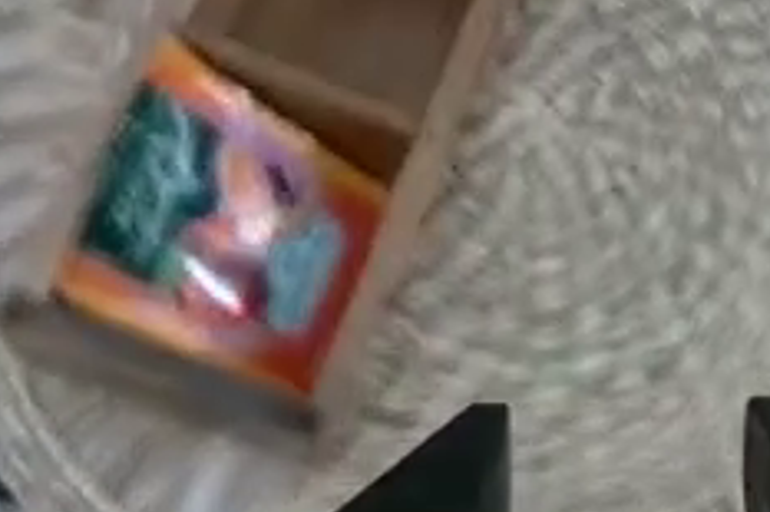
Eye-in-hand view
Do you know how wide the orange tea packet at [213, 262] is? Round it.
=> approximately 6 centimeters
